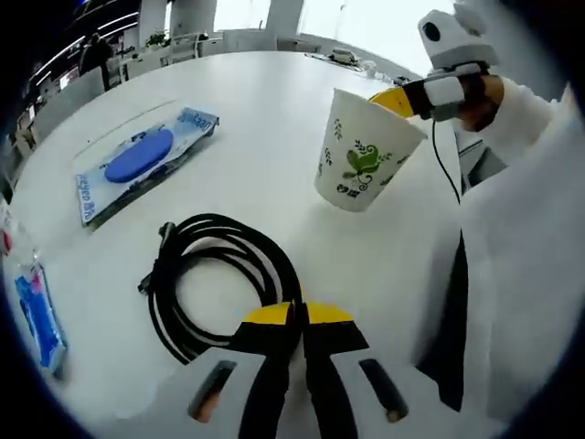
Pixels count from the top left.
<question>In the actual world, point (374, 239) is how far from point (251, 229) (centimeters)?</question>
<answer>11.7 cm</answer>
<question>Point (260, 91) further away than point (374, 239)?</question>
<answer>yes</answer>
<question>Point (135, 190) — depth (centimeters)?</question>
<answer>15.0 cm</answer>
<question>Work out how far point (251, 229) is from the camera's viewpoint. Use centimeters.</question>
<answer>14.4 cm</answer>
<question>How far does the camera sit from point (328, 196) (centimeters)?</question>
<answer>14.5 cm</answer>
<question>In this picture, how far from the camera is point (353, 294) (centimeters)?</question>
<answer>14.4 cm</answer>
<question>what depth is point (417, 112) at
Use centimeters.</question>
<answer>11.3 cm</answer>
